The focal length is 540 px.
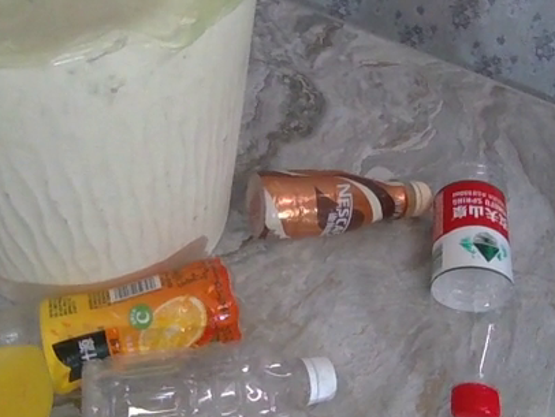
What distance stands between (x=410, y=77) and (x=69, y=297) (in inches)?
18.07

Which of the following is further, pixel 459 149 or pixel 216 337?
pixel 459 149

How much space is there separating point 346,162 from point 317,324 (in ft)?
0.596

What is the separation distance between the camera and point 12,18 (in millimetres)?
195

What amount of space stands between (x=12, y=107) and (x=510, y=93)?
0.574 m

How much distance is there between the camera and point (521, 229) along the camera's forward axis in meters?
0.503

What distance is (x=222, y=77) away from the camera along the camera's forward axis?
0.986 ft

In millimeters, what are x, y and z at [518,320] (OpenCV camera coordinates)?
(202, 94, 442)

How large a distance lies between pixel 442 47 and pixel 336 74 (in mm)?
204

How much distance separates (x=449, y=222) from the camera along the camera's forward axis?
43.5cm

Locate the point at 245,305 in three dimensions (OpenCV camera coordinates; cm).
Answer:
(-2.5, 7.6, 43.3)

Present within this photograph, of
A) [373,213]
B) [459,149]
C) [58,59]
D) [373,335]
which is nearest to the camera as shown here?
[58,59]

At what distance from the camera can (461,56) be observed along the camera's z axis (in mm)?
727

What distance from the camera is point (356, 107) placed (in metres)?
0.593

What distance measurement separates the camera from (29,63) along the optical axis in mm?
216

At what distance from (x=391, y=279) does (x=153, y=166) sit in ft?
0.792

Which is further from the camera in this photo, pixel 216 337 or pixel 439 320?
pixel 439 320

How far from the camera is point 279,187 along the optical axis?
0.425 m

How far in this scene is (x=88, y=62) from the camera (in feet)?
0.737

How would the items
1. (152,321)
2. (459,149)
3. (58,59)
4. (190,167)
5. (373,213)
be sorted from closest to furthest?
(58,59)
(190,167)
(152,321)
(373,213)
(459,149)

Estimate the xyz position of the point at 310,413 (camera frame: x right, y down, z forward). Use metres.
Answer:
(0.024, 0.144, 0.384)

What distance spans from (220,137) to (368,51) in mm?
381

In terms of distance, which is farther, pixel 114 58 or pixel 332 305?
pixel 332 305
